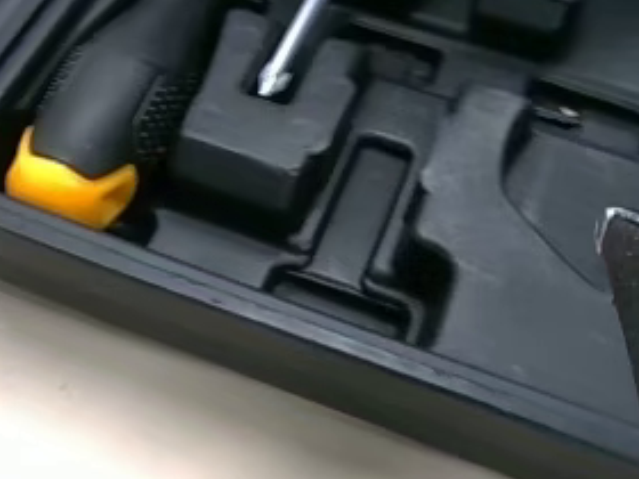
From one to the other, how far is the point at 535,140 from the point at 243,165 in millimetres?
66

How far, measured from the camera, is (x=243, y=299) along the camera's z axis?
14.7 centimetres

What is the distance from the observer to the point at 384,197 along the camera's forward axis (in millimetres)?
188

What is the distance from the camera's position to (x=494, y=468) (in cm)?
15.9

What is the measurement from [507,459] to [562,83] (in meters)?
0.096

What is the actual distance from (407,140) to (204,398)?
69 mm

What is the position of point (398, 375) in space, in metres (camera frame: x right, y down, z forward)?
(0.012, 0.021, 0.142)

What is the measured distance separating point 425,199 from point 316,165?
2.2cm

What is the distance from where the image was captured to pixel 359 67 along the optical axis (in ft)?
0.636

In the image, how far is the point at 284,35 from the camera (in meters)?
0.195

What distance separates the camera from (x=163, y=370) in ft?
0.586

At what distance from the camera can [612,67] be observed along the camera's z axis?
0.216m

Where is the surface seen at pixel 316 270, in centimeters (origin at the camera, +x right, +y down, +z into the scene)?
(-0.1, 0.6, 17.8)

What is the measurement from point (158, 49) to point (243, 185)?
33 mm

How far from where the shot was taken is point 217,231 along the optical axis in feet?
0.584

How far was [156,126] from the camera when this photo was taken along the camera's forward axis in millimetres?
174

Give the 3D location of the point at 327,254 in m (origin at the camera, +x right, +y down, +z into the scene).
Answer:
(0.001, 0.003, 0.180)

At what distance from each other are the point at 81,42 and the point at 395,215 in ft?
0.243
